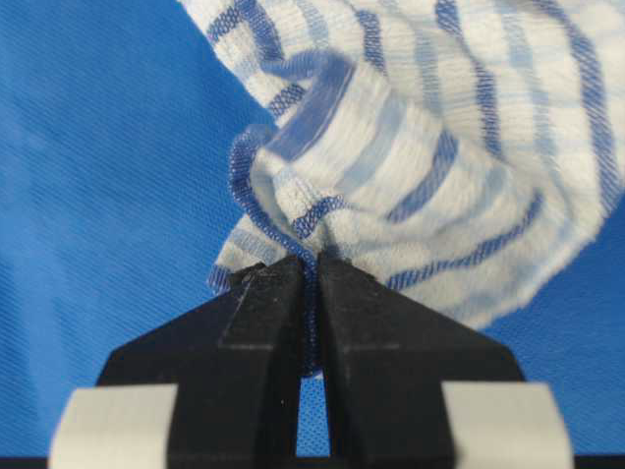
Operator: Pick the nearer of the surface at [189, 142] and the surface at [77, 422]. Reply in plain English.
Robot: The surface at [77, 422], I think.
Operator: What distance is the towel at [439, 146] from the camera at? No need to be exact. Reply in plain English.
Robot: The camera is 164mm from the towel at [439, 146].
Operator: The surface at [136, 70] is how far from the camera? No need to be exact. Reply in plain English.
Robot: That's 188mm.
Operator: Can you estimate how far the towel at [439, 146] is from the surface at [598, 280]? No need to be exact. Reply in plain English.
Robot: approx 66mm
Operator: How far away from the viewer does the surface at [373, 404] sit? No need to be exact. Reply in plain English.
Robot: Approximately 72mm.
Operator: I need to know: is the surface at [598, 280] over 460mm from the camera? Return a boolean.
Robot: False
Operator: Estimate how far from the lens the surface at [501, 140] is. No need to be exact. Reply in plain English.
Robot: The camera is 172mm from the surface at [501, 140].
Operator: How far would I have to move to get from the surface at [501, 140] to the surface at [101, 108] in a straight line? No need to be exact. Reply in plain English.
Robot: 115mm or so.
